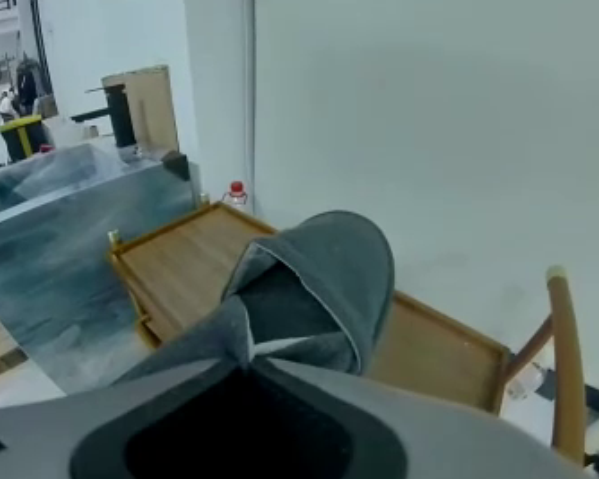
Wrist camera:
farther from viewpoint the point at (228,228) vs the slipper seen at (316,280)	the point at (228,228)
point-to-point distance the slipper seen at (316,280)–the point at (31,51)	6.226 metres
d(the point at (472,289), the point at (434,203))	0.202 metres
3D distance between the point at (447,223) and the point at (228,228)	0.449 metres
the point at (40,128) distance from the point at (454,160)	2.896 metres
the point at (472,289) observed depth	0.534 metres
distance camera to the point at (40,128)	1.570 metres
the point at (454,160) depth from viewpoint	0.448 metres
